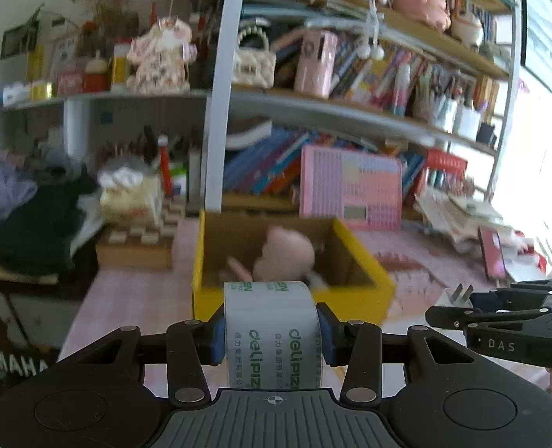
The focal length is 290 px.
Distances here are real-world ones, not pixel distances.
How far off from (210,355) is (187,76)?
0.629 meters

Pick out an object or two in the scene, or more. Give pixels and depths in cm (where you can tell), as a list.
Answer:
- box [360,296]: 31.9 cm
- window [542,145]
- tape roll [272,333]: 11.8 cm

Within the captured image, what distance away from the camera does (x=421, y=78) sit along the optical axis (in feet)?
2.348

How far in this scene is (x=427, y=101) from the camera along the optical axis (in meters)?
0.714

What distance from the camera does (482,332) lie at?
0.141 metres

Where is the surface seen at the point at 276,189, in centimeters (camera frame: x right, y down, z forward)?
(0.0, -9.3, 80.0)

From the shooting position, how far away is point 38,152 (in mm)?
506

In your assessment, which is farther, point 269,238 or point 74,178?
point 74,178

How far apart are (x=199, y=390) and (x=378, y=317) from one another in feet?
1.084

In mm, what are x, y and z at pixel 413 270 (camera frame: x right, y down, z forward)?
(315, 104, 613)

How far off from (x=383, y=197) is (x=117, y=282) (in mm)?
692

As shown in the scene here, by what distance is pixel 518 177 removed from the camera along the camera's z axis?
1.249 m

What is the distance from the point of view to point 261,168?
0.771 metres

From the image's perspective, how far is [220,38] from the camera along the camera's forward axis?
0.536 meters

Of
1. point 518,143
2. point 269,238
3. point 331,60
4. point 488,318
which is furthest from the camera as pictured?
point 518,143

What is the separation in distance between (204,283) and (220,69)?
44.5cm

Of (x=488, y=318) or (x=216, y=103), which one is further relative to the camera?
(x=216, y=103)

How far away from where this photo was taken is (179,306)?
412 millimetres
